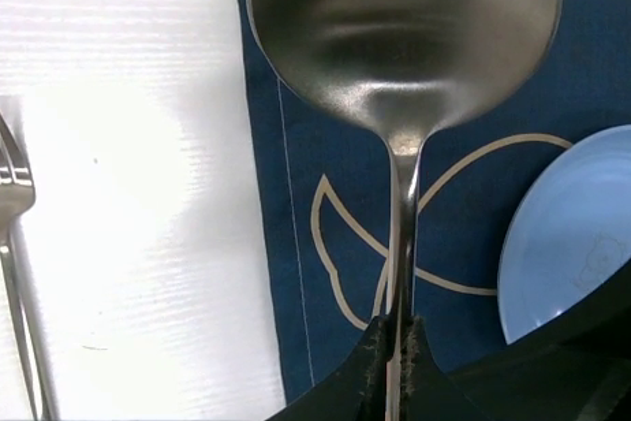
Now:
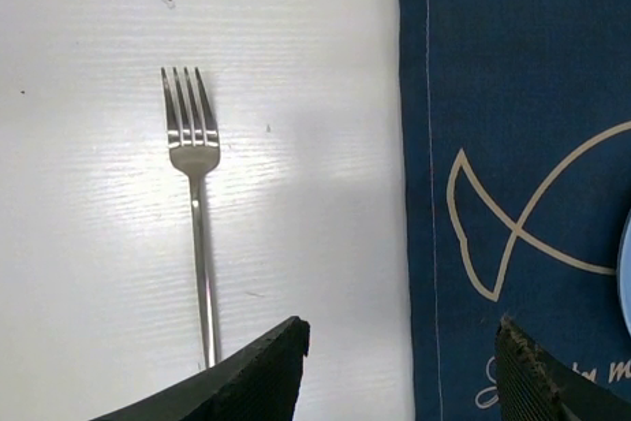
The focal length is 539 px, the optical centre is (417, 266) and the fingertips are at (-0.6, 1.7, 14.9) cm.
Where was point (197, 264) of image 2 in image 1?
[14, 321]
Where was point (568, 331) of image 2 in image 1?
[455, 355]
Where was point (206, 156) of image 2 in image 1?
[17, 196]
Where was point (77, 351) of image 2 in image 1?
out of view
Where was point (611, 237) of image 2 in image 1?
[489, 258]
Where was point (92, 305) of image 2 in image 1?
out of view
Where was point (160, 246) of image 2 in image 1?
out of view
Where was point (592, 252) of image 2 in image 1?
[470, 274]
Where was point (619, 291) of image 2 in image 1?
[499, 311]
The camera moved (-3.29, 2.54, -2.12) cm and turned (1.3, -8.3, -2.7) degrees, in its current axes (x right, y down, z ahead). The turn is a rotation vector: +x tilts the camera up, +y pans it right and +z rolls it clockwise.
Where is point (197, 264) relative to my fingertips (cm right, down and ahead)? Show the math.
Same point in image 1: (14, 321)
Lens distortion: small
Corrected for the turn = (14, 321) rotated by (-1.3, 8.3, 2.7) degrees = (122, 312)
Shift in x = 122 - 197 = -75 px
Pixels from centre = 122 - 417 = -295 px
Depth = (focal length * move right - pixels from centre * move ahead) / shift = (539 * (-3.29) - (-295) * (-2.12)) / (-75) = (-1773.31 - 625.4) / (-75) = -2398.71 / (-75) = 32.0 cm
Right of the camera = (x - centre x) * depth / focal length = (197 - 417) * 32.0 / 539 = -13.1 cm
Down from the camera = (y - centre y) * depth / focal length = (264 - 266) * 32.0 / 539 = -0.1 cm
From the fingertips = (right, down, depth) - fingertips = (-13.1, -0.1, 32.0) - (-0.6, 1.7, 14.9) = (-12.5, -1.8, 17.1) cm
Between the fingers? no
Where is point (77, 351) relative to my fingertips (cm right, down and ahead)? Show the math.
Same point in image 1: out of view, so can't triangulate
Depth ≈ 30.8 cm
Right of the camera ≈ -19.7 cm
Down from the camera ≈ 5.0 cm
From the fingertips = (right, down, depth) - fingertips = (-19.7, 5.0, 30.8) - (-0.6, 1.7, 14.9) = (-19.1, 3.3, 15.9) cm
Between the fingers? no
